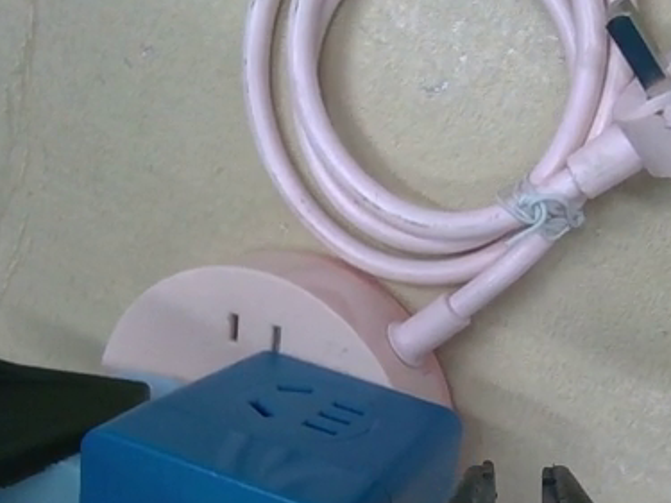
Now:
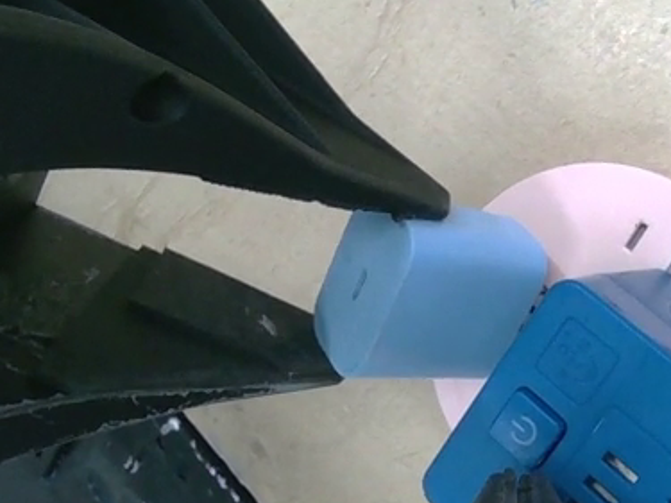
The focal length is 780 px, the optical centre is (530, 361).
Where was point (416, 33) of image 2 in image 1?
[46, 119]
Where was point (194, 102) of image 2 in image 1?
moved
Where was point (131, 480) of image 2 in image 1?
out of view
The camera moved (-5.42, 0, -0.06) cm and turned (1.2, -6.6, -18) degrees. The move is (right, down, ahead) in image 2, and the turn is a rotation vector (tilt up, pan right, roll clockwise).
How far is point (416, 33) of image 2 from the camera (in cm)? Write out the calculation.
Same point in image 1: (46, 119)
Lens distortion: small
Without the rotation = (46, 119) rotated by (-1.2, 6.6, 18) degrees = (252, 34)
Disparity in x = 252 - 416 = -164 px
Pixels from centre = 252 - 530 = -278 px
Depth = (focal length * move right - pixels from centre * move ahead) / disparity = (780 * (-5.42) - (-278) * (-0.06)) / (-164) = (-4227.6 - 16.68) / (-164) = -4244.28 / (-164) = 25.9 cm
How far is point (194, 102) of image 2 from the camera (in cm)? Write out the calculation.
Same point in image 1: it moved, so can't triangulate
Depth by eye ~ 11.6 cm
